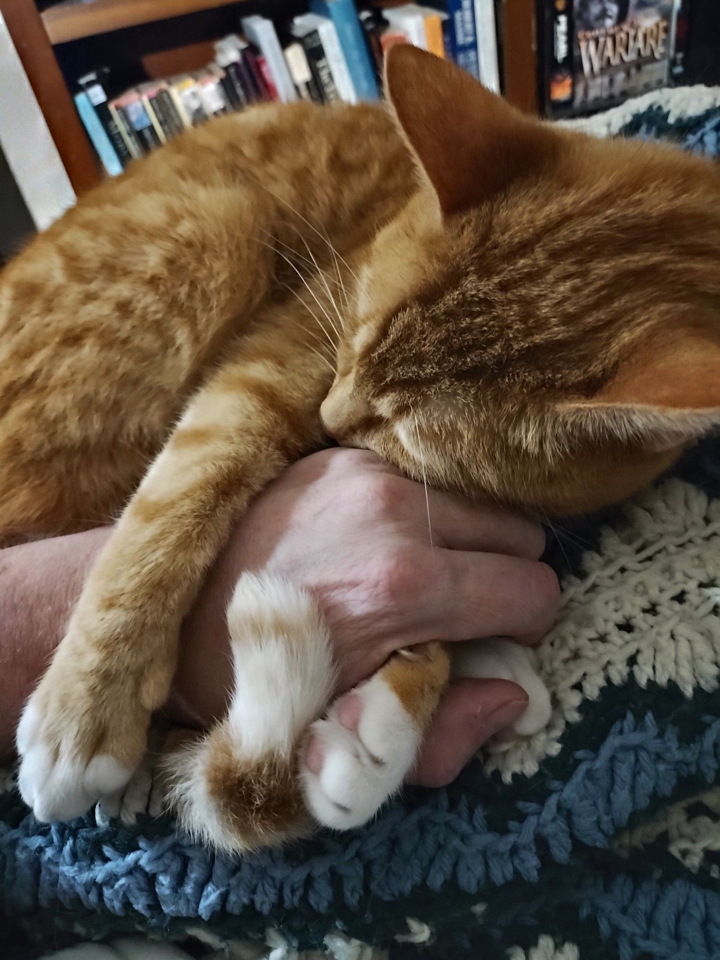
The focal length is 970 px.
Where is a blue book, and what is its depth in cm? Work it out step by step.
Pixel: (98, 135)
Opposite edges: (78, 93), (116, 175)
Size in pixels = sqrt((116 - 78)^2 + (175 - 93)^2) = 90 px
Actual size ≈ 14.8 cm
Distance from the camera = focal length * actual size / size in pixels = 970 * 14.8 / 90 = 159.5 cm
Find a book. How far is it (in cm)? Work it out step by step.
Pixel: (102, 109)
Opposite edges: (89, 73), (126, 164)
Size in pixels = sqrt((126 - 89)^2 + (164 - 73)^2) = 98 px
Actual size ≈ 15.8 cm
Distance from the camera = focal length * actual size / size in pixels = 970 * 15.8 / 98 = 156.4 cm
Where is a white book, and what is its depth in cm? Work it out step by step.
Pixel: (329, 51)
Opposite edges: (307, 13), (357, 102)
Size in pixels = sqrt((357 - 307)^2 + (102 - 13)^2) = 102 px
Actual size ≈ 16.9 cm
Distance from the camera = focal length * actual size / size in pixels = 970 * 16.9 / 102 = 160.7 cm
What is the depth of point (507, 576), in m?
0.753
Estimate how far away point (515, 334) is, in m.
0.752
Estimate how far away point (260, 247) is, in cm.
88.1
